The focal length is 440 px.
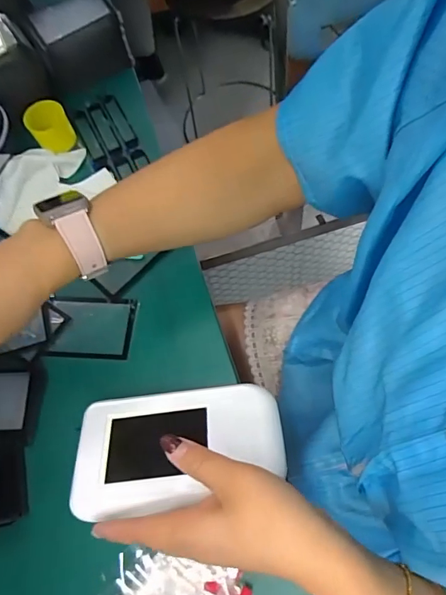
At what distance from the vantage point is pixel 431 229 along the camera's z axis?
21.5 cm

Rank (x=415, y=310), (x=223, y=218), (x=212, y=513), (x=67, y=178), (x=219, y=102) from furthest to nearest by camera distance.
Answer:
1. (x=219, y=102)
2. (x=67, y=178)
3. (x=223, y=218)
4. (x=212, y=513)
5. (x=415, y=310)

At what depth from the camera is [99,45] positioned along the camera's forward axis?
0.501m

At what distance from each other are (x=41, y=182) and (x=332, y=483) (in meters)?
0.403

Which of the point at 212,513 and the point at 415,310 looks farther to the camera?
the point at 212,513

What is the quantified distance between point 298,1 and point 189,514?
327mm

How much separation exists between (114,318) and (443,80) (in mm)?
324

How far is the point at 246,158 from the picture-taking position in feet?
1.081

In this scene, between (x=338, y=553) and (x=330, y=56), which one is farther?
(x=330, y=56)

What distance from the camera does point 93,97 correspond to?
517 millimetres

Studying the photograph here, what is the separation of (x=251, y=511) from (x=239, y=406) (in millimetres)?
110

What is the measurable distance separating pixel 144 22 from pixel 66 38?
1102mm

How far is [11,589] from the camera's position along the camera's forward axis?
1.421 ft

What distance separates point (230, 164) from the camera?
33.0 centimetres

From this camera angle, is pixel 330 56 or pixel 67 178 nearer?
pixel 330 56

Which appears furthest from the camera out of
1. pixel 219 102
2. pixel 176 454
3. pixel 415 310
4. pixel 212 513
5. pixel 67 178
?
pixel 219 102

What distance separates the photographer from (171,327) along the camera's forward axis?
0.526m

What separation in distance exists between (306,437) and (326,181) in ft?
0.856

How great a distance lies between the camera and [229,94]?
60.69 inches

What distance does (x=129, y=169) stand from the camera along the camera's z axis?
0.473 metres

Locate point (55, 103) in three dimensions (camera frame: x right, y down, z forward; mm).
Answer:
(-166, -191, 478)

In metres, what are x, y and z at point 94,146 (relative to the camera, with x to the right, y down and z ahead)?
(-0.134, -0.156, 0.496)

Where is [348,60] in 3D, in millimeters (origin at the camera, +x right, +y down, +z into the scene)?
(76, -138, 273)
